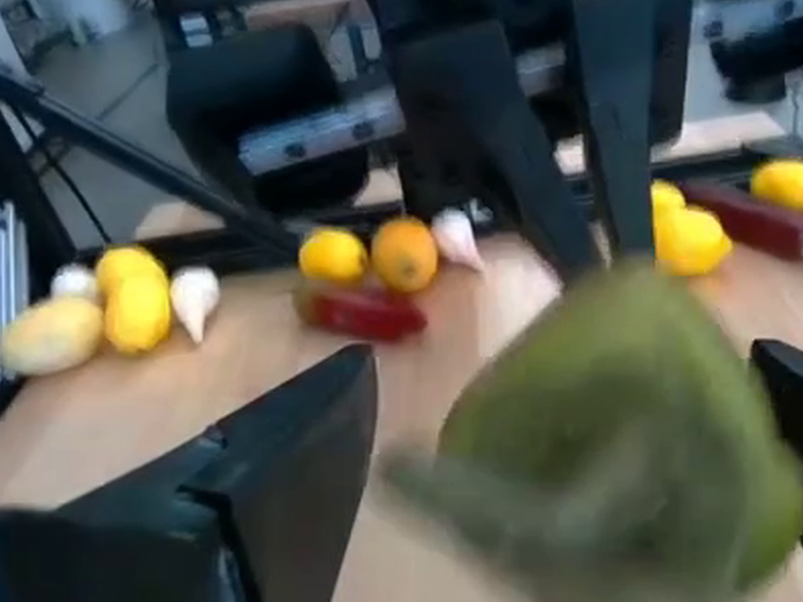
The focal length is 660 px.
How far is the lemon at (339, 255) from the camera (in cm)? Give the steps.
Physical size ≈ 5.9 cm
Edge pixels: (301, 250), (367, 260)
Size in the image = √((367 - 301)² + (260 - 250)²) = 67 px
Depth = focal length · physical size / size in the image = 660 · 5.9 / 67 = 58.1 cm
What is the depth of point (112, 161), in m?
0.564
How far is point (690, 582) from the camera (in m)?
0.076
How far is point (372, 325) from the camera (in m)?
0.521
